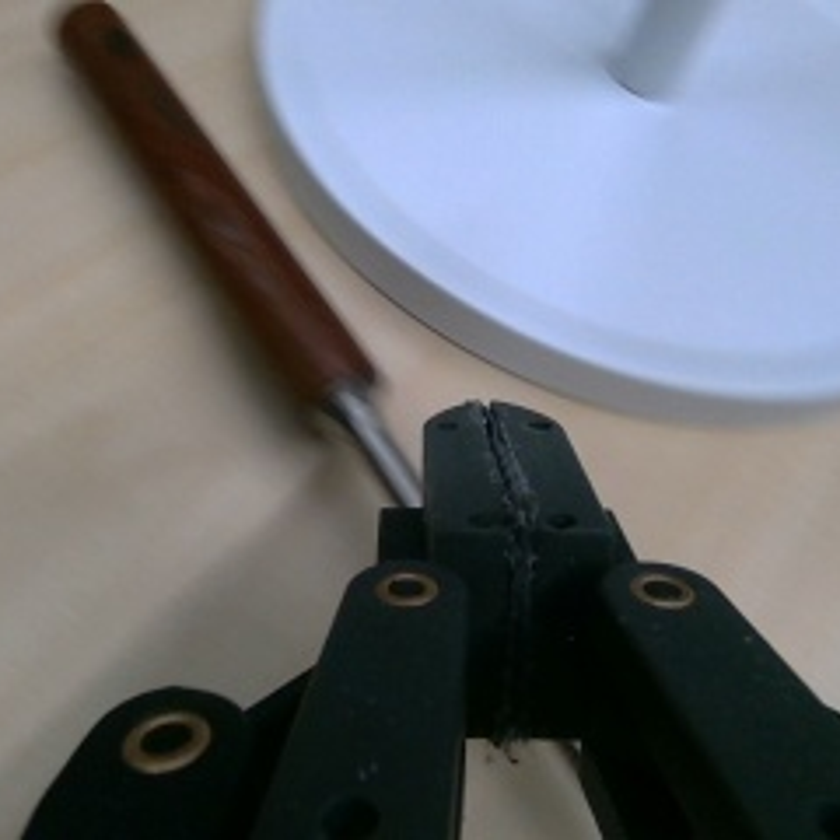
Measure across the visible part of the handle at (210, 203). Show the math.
Real span ≈ 1.4 cm
Edges: (185, 222), (239, 183)
Span in pixels = sqrt((239 - 185)^2 + (222 - 183)^2) = 67 px
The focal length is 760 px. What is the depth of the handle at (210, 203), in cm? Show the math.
Depth = focal length * real span / span in pixels = 760 * 1.4 / 67 = 15.9 cm
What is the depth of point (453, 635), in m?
0.06
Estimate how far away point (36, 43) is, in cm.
19.5
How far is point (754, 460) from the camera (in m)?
0.17
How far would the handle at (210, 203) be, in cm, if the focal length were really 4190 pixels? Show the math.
Depth = focal length * real span / span in pixels = 4190 * 1.4 / 67 = 87.6 cm
